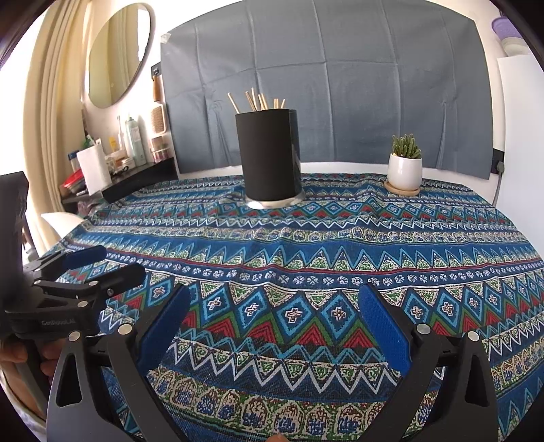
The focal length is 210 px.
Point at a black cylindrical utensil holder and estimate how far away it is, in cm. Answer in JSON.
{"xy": [270, 155], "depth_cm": 32.2}
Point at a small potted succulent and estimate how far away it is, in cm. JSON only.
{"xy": [405, 167], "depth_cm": 33.4}
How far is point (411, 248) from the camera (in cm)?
21.5
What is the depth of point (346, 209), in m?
0.326
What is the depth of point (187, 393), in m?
0.102
